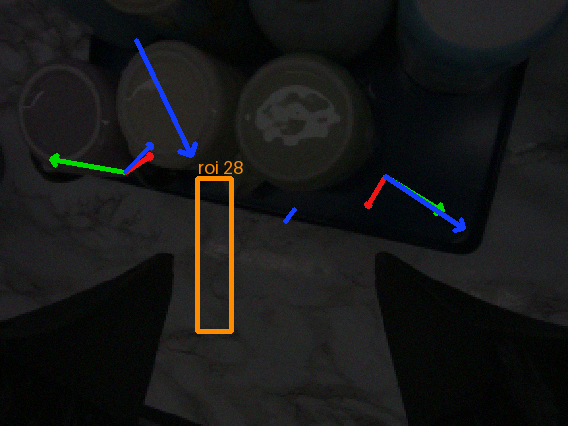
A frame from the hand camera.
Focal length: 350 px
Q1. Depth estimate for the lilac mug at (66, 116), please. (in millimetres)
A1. Approximately 249 millimetres.

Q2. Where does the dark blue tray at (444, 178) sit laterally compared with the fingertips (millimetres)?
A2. Roughly 129 millimetres to the right for the dark blue tray at (444, 178).

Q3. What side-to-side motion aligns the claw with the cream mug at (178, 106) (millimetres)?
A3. Looks like 64 millimetres to the left.

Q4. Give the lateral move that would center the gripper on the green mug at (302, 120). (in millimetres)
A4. 16 millimetres to the right or so.

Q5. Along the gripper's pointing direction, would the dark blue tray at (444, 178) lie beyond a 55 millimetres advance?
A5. Yes

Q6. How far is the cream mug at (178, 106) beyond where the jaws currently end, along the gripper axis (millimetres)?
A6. That'd be 120 millimetres.

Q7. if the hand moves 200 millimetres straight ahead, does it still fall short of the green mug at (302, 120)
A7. No

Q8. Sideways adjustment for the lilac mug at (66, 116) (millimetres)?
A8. That's 151 millimetres to the left.

